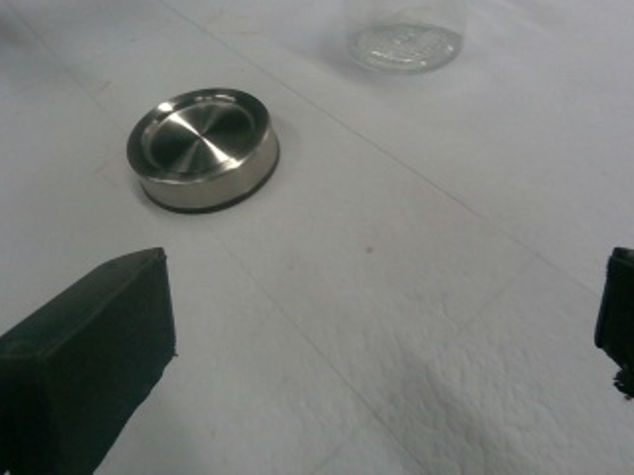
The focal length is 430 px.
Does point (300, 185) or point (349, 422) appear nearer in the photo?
point (349, 422)

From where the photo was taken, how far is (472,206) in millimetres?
192

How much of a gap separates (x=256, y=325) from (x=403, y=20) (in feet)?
0.778

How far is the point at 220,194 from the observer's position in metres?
0.202

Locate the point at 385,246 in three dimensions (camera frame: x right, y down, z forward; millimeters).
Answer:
(30, 4, 185)

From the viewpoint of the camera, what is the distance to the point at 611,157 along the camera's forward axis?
0.652 feet

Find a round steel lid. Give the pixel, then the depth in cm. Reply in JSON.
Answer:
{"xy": [203, 147], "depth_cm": 21.2}

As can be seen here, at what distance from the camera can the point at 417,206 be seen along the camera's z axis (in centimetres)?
19.6

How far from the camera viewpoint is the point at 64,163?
244 mm

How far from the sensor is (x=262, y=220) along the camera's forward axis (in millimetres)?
202

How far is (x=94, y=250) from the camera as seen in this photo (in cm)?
20.5

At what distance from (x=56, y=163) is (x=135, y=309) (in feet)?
0.690

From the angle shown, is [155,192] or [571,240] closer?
[571,240]

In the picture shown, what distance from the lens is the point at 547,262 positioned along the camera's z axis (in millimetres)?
171

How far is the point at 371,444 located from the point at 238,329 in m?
0.066

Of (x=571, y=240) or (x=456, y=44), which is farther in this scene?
(x=456, y=44)

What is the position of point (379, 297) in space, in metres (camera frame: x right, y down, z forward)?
(0.025, 0.024, 0.171)

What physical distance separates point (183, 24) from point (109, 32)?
0.055m
